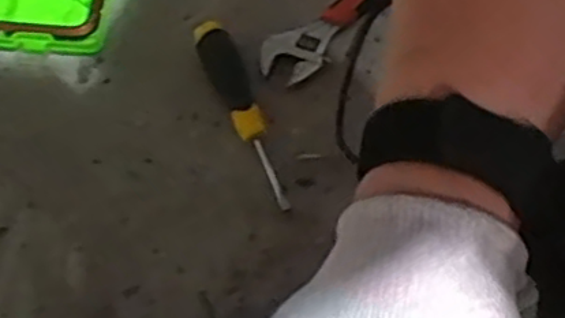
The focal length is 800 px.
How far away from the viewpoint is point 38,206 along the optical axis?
58.0 centimetres

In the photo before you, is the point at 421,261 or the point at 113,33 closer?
the point at 421,261

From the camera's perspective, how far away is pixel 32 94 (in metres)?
0.612

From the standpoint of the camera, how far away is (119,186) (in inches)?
23.14

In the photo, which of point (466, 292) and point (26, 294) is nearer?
point (466, 292)

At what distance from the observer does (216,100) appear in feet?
2.008

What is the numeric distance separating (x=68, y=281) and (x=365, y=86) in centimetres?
26.2

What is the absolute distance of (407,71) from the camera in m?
0.266

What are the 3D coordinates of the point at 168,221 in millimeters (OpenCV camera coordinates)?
(-82, 45, 575)

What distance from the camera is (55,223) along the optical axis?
573 millimetres

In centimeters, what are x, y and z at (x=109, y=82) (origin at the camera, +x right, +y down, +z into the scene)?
(-13.5, -6.0, 62.1)

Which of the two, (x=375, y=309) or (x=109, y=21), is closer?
(x=375, y=309)

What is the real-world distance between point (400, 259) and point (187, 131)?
0.393 m

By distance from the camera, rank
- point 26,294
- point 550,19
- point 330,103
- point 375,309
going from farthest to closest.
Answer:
1. point 330,103
2. point 26,294
3. point 550,19
4. point 375,309

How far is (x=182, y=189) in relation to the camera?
0.588 meters

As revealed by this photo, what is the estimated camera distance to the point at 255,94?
0.610 m

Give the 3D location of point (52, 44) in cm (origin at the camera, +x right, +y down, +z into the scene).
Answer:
(-18.2, -9.0, 62.5)

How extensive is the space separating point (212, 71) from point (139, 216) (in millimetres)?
126

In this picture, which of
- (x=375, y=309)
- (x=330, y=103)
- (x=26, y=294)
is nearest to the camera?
(x=375, y=309)

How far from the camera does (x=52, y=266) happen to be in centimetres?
55.9

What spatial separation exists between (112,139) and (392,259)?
1.328 feet

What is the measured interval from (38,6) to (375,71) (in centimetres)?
28.4

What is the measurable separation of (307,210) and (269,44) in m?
0.141
